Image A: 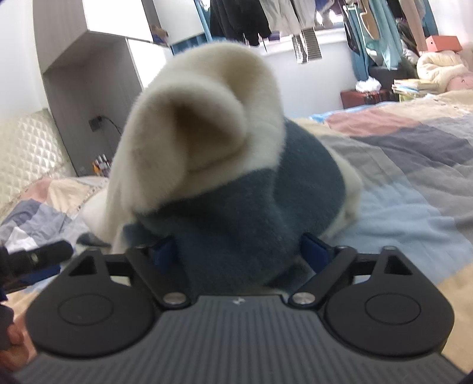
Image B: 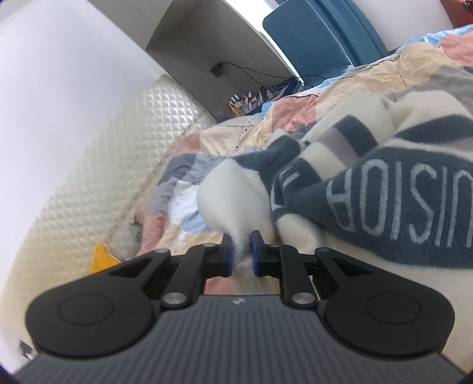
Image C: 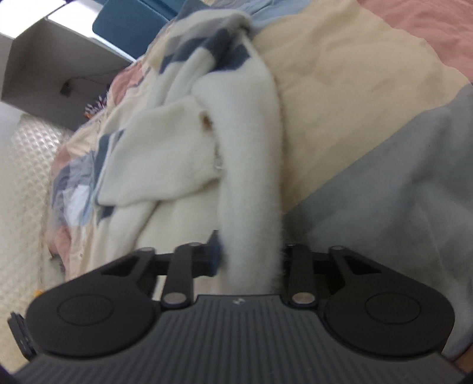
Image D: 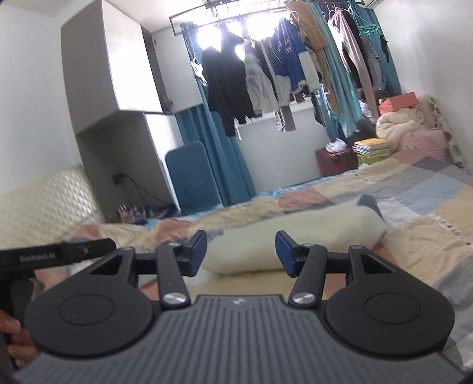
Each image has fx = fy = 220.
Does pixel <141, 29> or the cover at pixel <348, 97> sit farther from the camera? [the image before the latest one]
Pixel <141, 29>

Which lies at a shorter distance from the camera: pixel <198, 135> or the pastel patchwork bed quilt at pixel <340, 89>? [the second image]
The pastel patchwork bed quilt at pixel <340, 89>

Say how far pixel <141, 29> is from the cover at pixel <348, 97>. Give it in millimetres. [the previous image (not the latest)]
Approx. 1480 millimeters

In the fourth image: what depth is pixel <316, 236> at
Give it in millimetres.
Approx. 495 millimeters

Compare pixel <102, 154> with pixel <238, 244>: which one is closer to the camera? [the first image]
Pixel <238, 244>

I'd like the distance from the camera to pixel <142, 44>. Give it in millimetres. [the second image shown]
Approx. 1143 millimeters

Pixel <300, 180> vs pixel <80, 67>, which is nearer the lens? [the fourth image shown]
Pixel <80, 67>

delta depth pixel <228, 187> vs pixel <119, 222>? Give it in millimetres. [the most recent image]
Approx. 915 millimeters

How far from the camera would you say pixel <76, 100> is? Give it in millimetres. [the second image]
Approx. 955 millimeters

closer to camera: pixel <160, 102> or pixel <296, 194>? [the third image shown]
Pixel <296, 194>

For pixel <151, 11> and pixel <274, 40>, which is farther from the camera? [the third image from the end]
Pixel <274, 40>

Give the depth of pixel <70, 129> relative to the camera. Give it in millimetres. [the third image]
Approx. 1100 millimeters

